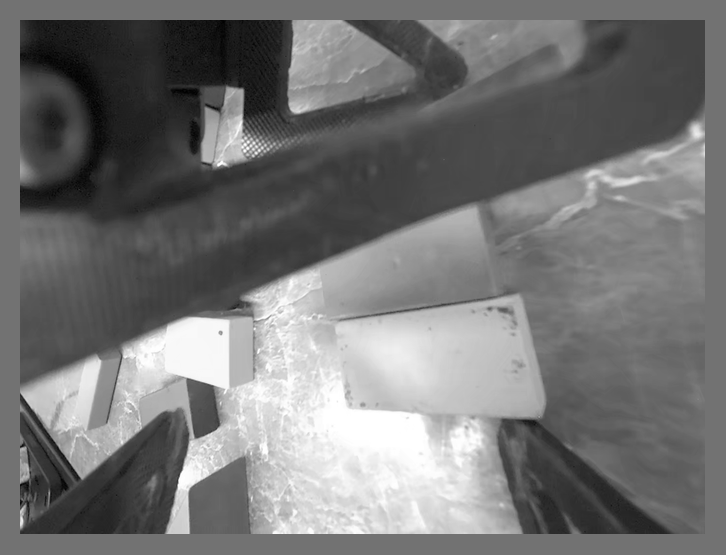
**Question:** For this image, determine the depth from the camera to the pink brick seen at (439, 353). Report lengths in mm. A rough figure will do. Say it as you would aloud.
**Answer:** ninety-six millimetres

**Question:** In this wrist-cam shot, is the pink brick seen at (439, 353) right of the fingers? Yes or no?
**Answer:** yes

